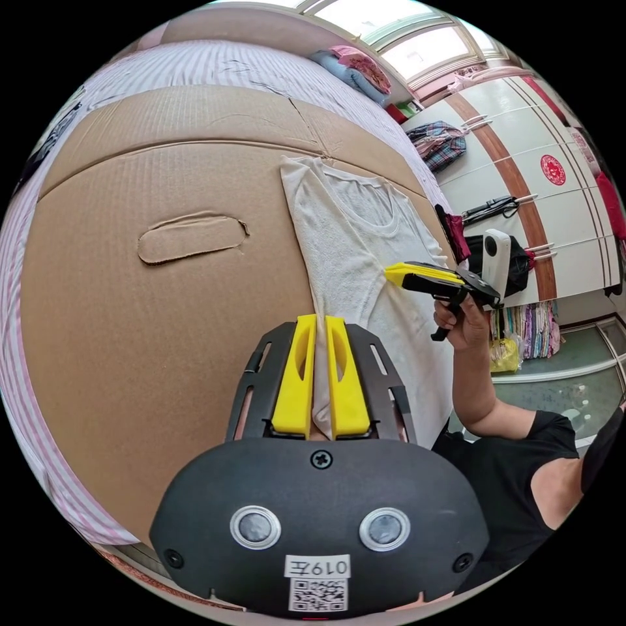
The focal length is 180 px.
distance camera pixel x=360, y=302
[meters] 0.323 meters
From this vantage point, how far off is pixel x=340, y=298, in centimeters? 29.6 centimeters
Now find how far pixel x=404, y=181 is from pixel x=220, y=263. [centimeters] 88.8 centimeters
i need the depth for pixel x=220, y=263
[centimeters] 20.3 centimeters
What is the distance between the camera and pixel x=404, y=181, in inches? 25.6 inches
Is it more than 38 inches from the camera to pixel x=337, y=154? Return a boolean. False
